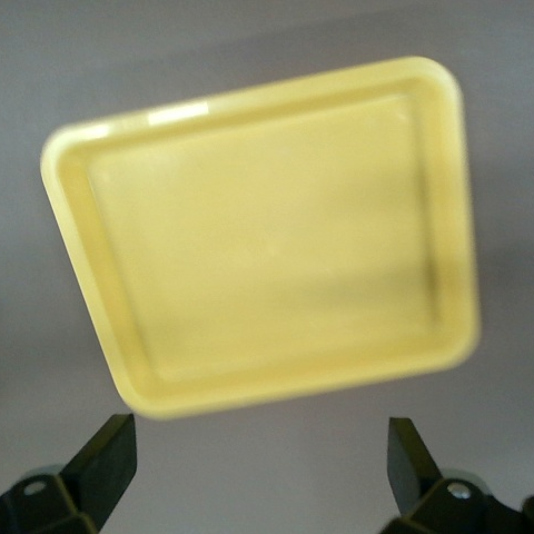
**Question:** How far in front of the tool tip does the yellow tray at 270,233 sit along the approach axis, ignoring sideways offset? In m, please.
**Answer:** Approximately 0.230 m.

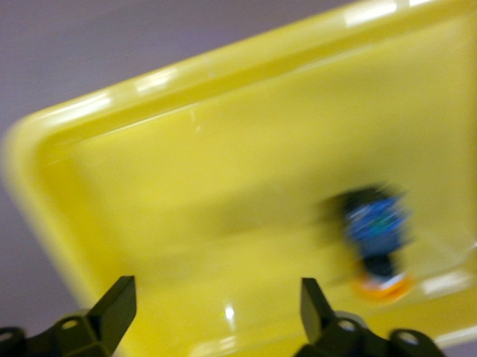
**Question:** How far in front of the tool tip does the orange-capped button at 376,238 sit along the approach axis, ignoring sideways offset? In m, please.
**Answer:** Approximately 0.030 m.

